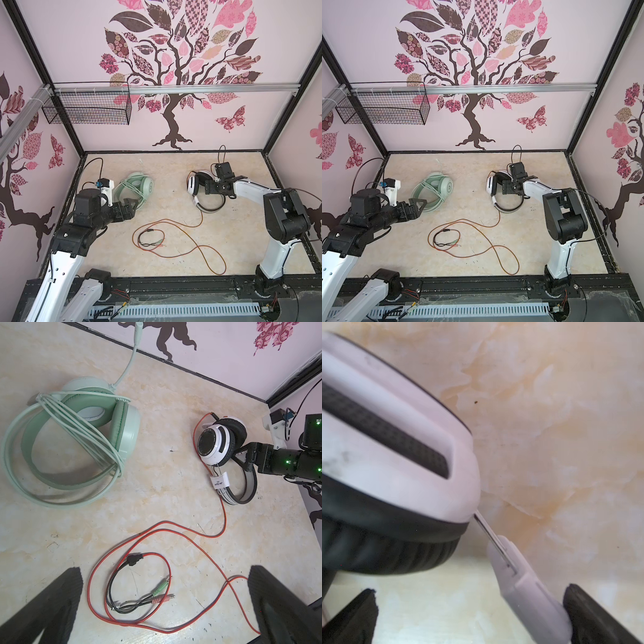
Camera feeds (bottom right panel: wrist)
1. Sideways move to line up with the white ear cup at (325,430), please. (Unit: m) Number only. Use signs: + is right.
-0.034
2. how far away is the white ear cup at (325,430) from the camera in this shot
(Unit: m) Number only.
0.051
